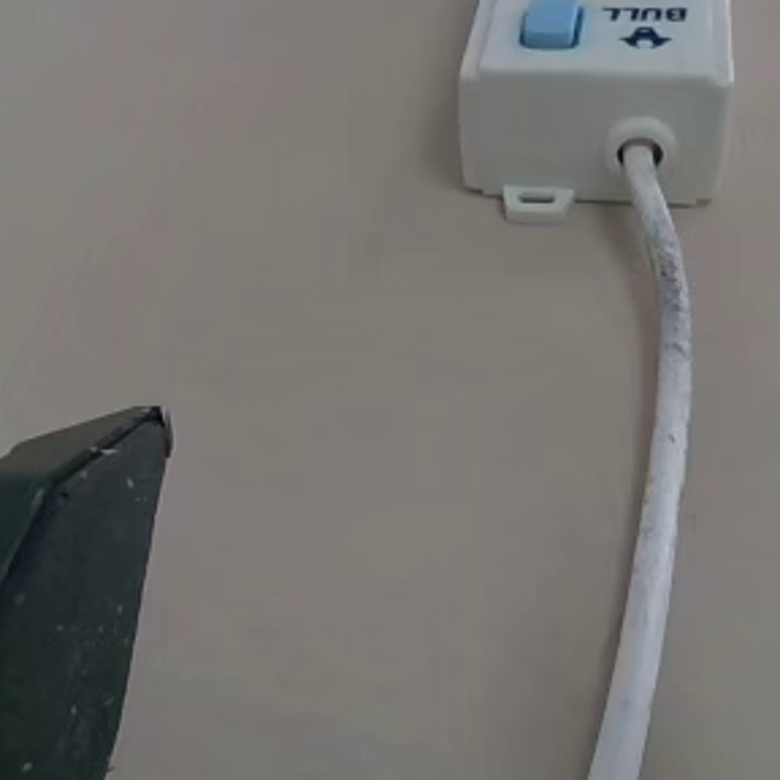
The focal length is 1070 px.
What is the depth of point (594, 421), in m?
0.194
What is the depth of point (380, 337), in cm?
21.6
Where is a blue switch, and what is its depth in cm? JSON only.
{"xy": [556, 17], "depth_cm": 22.6}
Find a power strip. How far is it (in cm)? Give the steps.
Location: (597, 52)
Edges: (480, 4), (727, 4)
Size in the image = 727 - 480 = 247 px
Actual size ≈ 5.4 cm
Depth = focal length * actual size / size in the image = 1070 * 5.4 / 247 = 23.4 cm
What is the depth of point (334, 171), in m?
0.258
